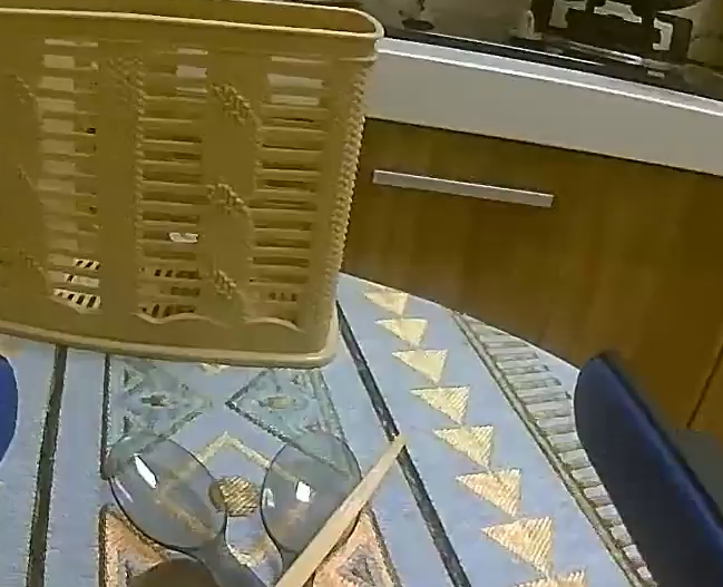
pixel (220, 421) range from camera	0.264 metres
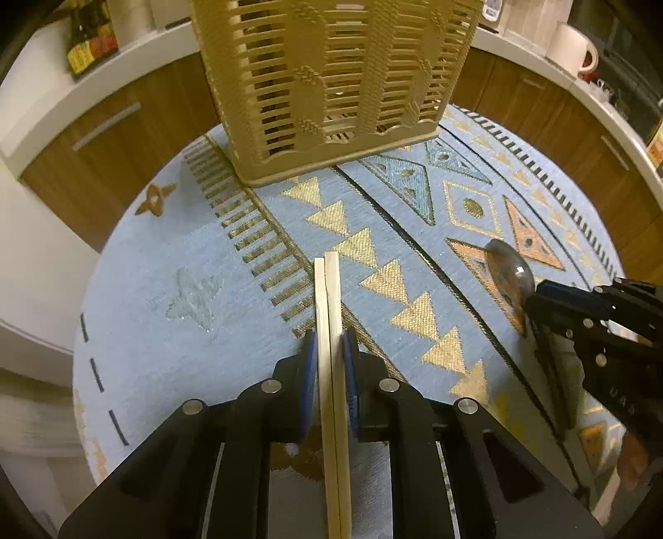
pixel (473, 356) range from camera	0.128 metres
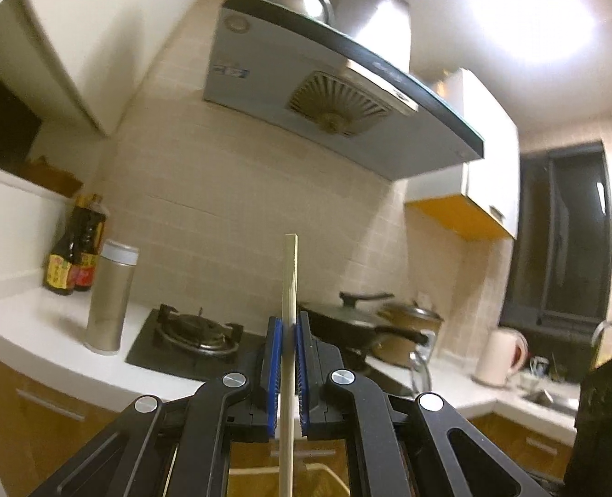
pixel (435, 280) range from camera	1.369 metres
